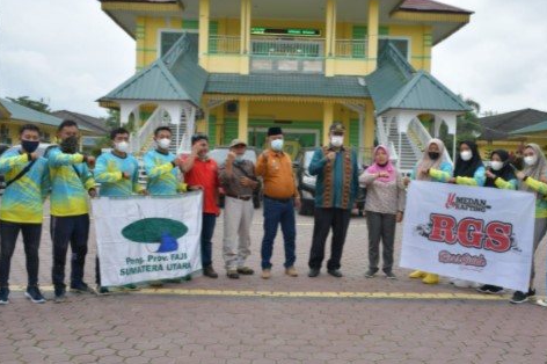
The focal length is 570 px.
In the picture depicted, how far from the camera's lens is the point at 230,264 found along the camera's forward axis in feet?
23.8

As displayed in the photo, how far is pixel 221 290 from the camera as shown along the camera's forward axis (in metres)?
6.55

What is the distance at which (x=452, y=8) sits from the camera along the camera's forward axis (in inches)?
919

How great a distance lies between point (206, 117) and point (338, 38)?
6.66 m

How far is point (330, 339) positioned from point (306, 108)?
1962 centimetres

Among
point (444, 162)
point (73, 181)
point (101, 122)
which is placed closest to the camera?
point (73, 181)

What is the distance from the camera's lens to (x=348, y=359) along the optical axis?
14.5ft

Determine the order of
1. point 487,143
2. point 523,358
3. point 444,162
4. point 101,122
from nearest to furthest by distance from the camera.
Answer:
point 523,358 < point 444,162 < point 487,143 < point 101,122

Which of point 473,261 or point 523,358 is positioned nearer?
point 523,358

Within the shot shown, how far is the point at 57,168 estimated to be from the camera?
19.5 feet

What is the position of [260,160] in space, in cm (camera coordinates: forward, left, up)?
(740, 17, 28)

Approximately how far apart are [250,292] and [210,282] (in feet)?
2.34

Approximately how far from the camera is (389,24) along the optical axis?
24.2 meters

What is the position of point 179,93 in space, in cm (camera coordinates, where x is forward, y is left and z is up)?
(1838, 305, 287)

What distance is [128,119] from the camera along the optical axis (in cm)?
1924

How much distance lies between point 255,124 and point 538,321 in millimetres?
19473

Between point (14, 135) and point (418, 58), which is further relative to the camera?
point (14, 135)

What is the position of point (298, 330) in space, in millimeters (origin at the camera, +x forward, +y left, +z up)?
(5114, -226, -1342)

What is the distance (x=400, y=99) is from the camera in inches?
709

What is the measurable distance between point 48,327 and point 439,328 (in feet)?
11.7

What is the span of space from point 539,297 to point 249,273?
353 cm

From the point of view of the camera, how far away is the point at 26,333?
193 inches

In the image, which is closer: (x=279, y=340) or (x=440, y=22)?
(x=279, y=340)
